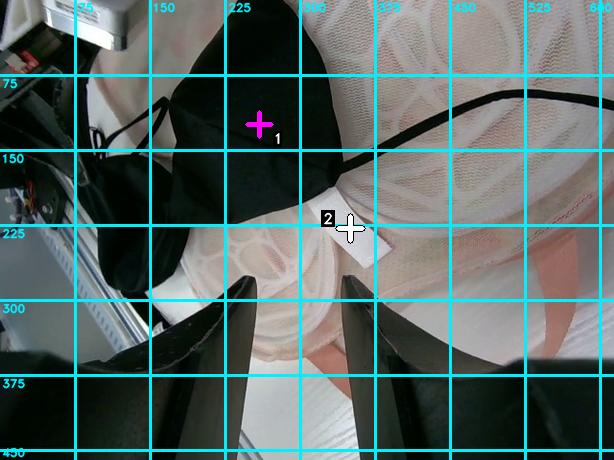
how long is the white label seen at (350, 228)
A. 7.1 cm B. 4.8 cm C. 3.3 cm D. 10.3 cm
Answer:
B
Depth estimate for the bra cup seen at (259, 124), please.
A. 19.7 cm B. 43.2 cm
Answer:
A
